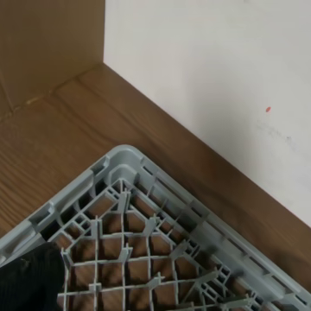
Quick sanity check: the grey dishwasher rack located at (128,160) more than 20 cm out from the camera? (yes/no)
yes
Quick sanity check: point (306,185) more than 67 cm out from the camera? (yes/no)
no
Quick sanity check: point (163,175) more than 20 cm out from the camera? (yes/no)
yes
Quick sanity check: point (276,110) more than 30 cm out from the camera? (yes/no)
yes
Quick sanity check: point (295,189) more than 100 cm out from the camera? (yes/no)
no
Quick sanity check: point (147,109) more than 20 cm out from the camera? (yes/no)
yes
What is the depth value of point (128,243)? Reply in plain English.
Depth: 44.3 cm.
